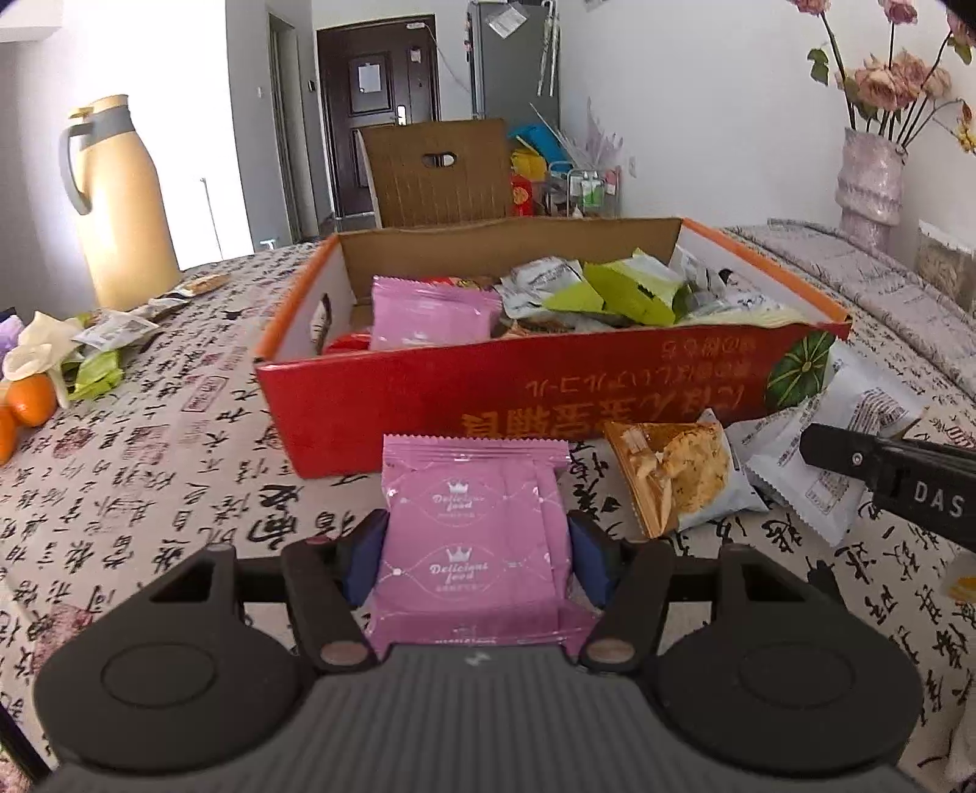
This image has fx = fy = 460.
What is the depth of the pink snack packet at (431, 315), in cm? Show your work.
Actual span: about 7.0 cm
Opposite edges: (373, 313), (498, 318)
Span in pixels = sqrt((498 - 373)^2 + (318 - 313)^2) = 125 px
Depth = focal length * actual span / span in pixels = 460 * 7.0 / 125 = 25.8 cm
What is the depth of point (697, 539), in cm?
18.0
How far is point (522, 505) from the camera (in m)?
0.146
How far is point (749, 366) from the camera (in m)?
0.209
